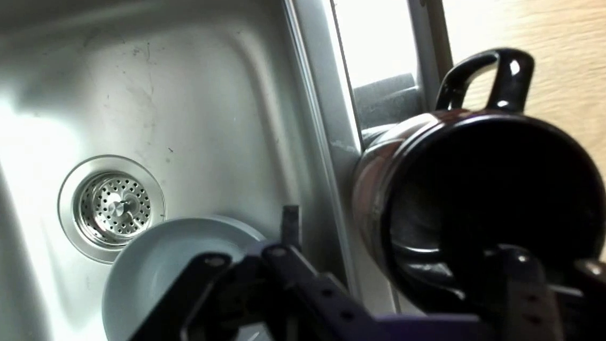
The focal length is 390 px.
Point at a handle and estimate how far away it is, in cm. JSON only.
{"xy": [514, 60], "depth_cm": 16.7}
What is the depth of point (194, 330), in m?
0.090
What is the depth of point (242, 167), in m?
0.402
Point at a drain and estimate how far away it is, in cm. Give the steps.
Position in the image: (112, 207)
Edge pixels: (67, 236), (146, 171)
Size in the image = sqrt((146 - 67)**2 + (236 - 171)**2) = 102 px
Physical size ~ 11.2 cm
Distance from the camera = focal length * physical size / size in the image = 390 * 11.2 / 102 = 42.8 cm
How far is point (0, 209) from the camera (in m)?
0.412
